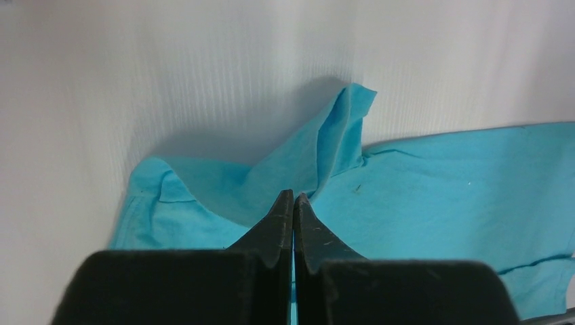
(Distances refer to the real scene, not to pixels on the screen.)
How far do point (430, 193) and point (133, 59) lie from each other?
315 mm

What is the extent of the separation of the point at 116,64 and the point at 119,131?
1.96 inches

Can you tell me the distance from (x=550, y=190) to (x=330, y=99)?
0.34 metres

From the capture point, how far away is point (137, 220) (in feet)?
0.81

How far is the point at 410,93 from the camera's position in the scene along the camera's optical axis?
0.916 feet

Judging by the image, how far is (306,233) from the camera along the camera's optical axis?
9.1cm

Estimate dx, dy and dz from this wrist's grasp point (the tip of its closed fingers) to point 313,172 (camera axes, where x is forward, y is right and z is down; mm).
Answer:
(91, 17, -11)

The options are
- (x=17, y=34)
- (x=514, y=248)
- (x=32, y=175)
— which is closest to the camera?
(x=17, y=34)

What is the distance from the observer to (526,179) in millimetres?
361

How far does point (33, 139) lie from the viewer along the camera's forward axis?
0.695 feet

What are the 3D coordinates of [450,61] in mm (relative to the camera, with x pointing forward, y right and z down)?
(278, 152, -97)

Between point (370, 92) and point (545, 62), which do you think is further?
point (545, 62)

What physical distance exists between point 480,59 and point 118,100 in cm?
32.8

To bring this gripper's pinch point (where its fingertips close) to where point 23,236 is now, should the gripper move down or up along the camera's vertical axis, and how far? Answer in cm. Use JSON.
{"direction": "down", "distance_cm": 4.0}

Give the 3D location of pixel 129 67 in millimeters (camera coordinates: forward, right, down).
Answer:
(212, -119, -70)

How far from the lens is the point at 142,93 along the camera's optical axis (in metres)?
0.22

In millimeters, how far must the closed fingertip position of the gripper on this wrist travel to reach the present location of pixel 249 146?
117

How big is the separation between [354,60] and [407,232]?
20.6cm

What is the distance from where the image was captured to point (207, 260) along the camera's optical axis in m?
0.03

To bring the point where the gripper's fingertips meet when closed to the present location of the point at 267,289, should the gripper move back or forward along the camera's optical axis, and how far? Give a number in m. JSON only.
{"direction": "back", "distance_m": 0.102}

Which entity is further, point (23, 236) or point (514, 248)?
point (514, 248)

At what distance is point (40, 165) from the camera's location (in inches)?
8.59

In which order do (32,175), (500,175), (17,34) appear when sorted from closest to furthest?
(17,34) → (32,175) → (500,175)

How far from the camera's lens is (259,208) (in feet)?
0.79

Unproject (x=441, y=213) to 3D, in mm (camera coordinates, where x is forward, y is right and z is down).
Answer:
(343, 175, 60)

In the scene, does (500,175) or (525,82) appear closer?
(525,82)

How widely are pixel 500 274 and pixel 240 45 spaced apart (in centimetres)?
45.8
